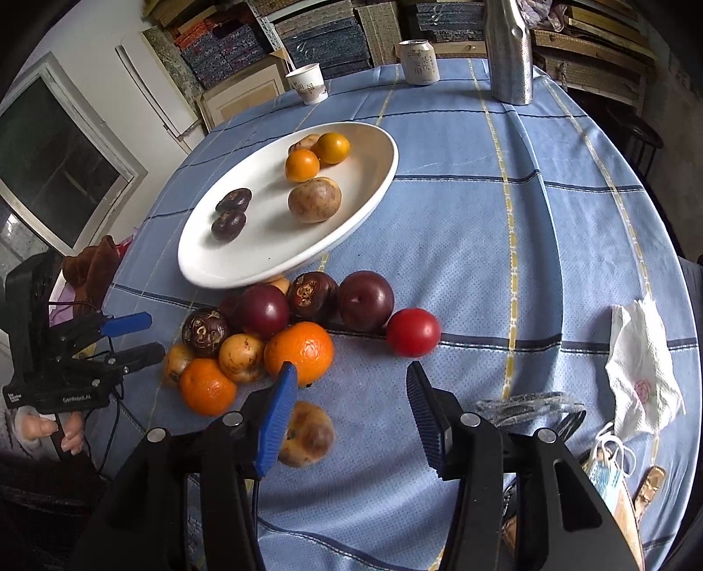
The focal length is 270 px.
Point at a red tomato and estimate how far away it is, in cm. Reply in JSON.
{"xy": [413, 331], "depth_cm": 15.4}
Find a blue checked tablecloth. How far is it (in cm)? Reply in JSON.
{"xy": [527, 219], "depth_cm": 18.8}
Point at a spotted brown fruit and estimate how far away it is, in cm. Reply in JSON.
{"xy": [305, 432], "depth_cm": 14.2}
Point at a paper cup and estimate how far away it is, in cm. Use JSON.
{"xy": [307, 83], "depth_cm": 40.4}
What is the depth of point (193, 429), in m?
0.196
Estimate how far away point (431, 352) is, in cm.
16.9
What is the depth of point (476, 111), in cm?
28.3
